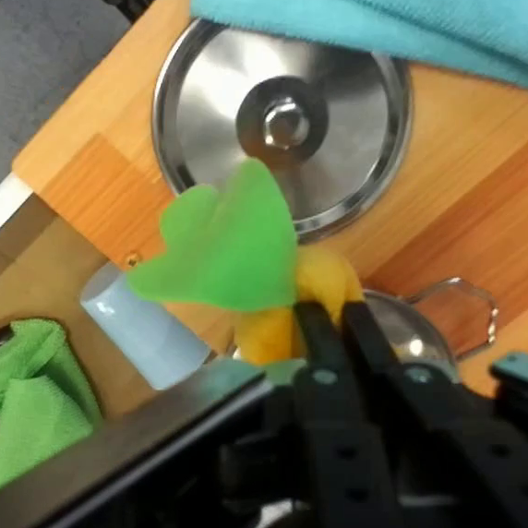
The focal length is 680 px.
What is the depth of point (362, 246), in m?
0.280
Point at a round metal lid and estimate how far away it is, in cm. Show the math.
Location: (289, 102)
Edges: (153, 110), (400, 159)
Apparent size = √((400 - 153)² + (159 - 110)²) = 252 px
True size ≈ 9.8 cm
Distance from the camera = focal length · true size / apparent size = 680 · 9.8 / 252 = 26.4 cm
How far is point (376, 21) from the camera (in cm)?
23.1
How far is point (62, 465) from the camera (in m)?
0.101
